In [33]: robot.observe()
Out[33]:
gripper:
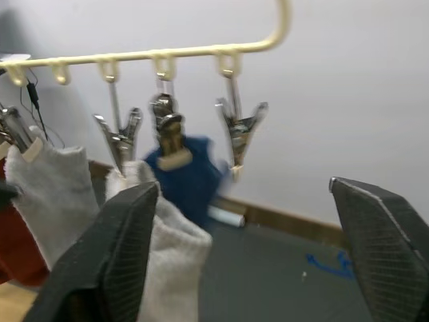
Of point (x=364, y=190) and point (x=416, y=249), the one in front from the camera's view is point (x=416, y=249).
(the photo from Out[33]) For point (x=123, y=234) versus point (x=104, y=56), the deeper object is point (x=104, y=56).
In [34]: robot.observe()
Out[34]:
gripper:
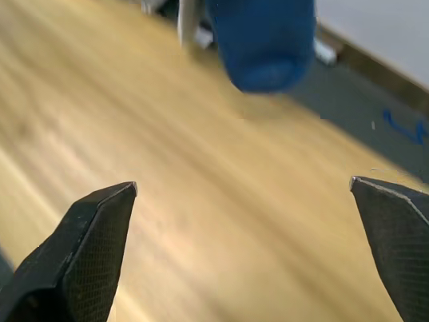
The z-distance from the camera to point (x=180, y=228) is 29.4 centimetres.
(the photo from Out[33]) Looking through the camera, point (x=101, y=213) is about 8.0 centimetres away.
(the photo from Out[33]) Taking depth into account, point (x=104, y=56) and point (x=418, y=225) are 24.3 centimetres apart.
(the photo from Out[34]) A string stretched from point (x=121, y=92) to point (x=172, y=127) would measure 8.2 centimetres.
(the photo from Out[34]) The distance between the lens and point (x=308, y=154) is 33.1 centimetres.
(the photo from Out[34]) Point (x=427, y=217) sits 6.8 centimetres from the camera.
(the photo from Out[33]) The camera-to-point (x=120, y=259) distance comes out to 6.7 centimetres.
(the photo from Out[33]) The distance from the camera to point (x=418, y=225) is 7.1 centimetres.
